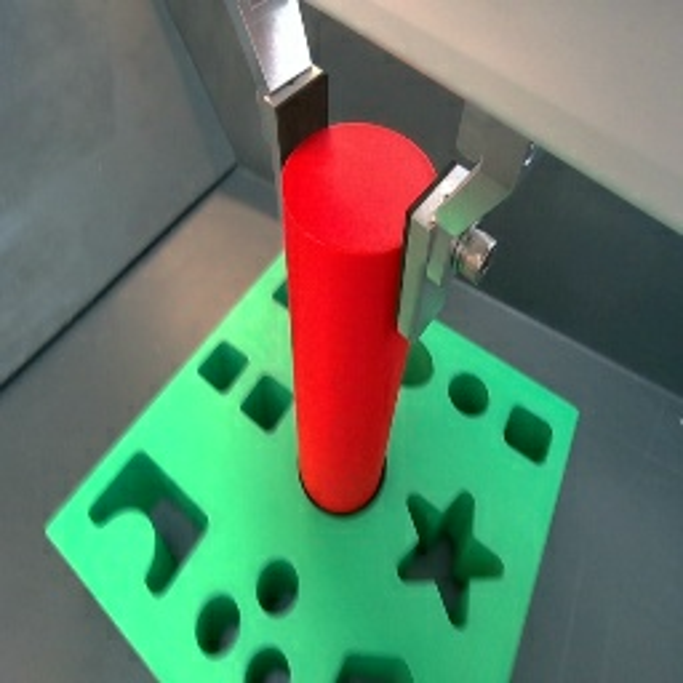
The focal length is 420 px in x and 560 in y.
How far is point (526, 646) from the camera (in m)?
0.243
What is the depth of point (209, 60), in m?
0.429
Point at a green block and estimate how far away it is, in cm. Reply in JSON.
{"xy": [220, 577], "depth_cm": 21.5}
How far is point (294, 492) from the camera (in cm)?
23.9
